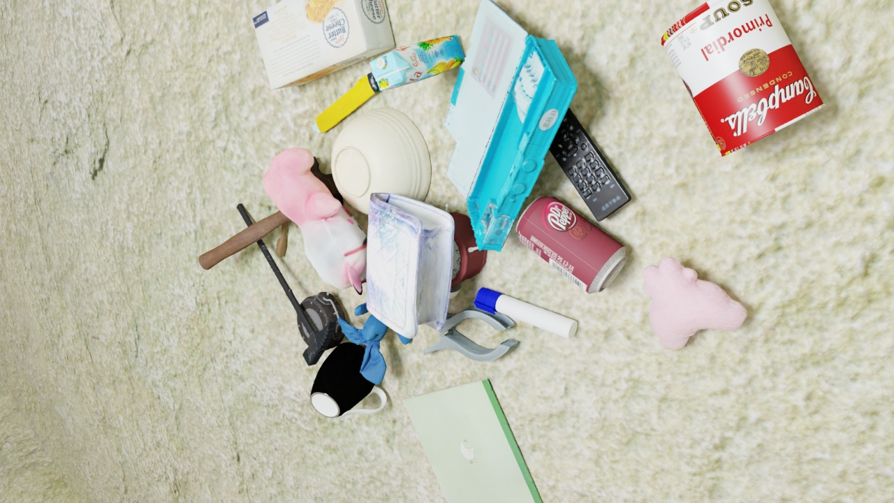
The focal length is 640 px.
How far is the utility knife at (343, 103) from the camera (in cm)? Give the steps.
Opposite edges: (315, 130), (374, 81)
Real size parallel to the image plane ~ 10.7 cm
Size in pixels = sqrt((374 - 315)**2 + (130 - 81)**2) = 77 px
Distance from the camera = focal length * real size / size in pixels = 640 * 10.7 / 77 = 88.9 cm
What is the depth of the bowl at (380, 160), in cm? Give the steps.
Opposite edges: (367, 111), (367, 214)
Real size parallel to the image plane ~ 13.7 cm
Size in pixels = 214 - 111 = 103 px
Distance from the camera = focal length * real size / size in pixels = 640 * 13.7 / 103 = 85.1 cm
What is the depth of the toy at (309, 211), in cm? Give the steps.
Opposite edges: (274, 156), (362, 290)
Real size parallel to the image plane ~ 21.9 cm
Size in pixels = sqrt((362 - 274)**2 + (290 - 156)**2) = 160 px
Distance from the camera = focal length * real size / size in pixels = 640 * 21.9 / 160 = 87.6 cm
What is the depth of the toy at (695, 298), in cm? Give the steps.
Opposite edges: (648, 311), (747, 311)
Real size parallel to the image plane ~ 9.9 cm
Size in pixels = 747 - 648 = 99 px
Distance from the camera = focal length * real size / size in pixels = 640 * 9.9 / 99 = 64.0 cm
